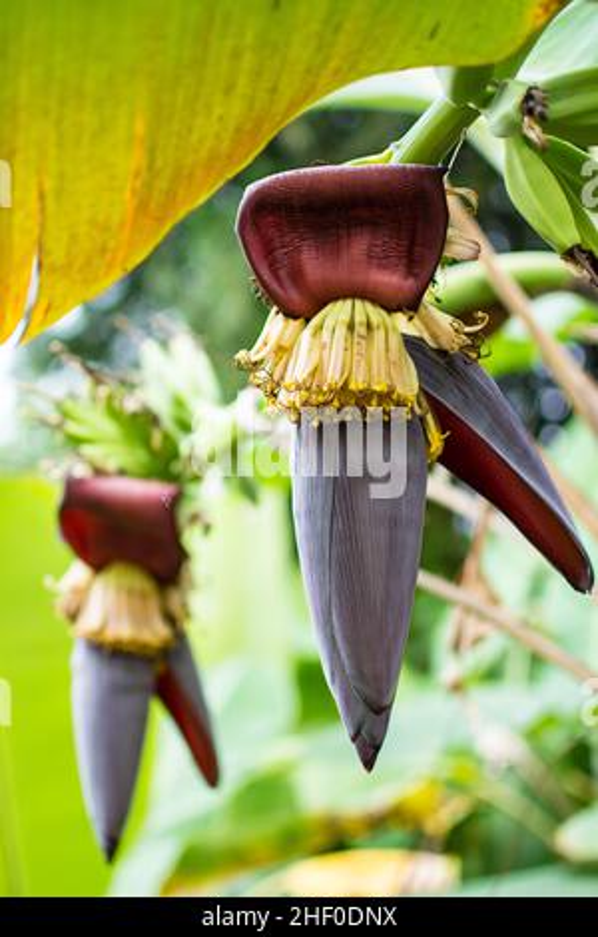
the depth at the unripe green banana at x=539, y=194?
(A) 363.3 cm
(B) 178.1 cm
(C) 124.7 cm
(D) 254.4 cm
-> (C) 124.7 cm
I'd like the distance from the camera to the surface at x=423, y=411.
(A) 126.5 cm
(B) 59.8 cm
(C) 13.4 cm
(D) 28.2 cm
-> (A) 126.5 cm
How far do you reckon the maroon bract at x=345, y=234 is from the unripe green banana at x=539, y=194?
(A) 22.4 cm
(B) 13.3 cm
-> (B) 13.3 cm
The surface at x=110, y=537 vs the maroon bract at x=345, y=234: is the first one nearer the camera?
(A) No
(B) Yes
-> (A) No
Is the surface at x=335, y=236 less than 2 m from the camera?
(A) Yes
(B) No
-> (A) Yes
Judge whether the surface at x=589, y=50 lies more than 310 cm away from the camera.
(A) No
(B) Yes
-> (A) No
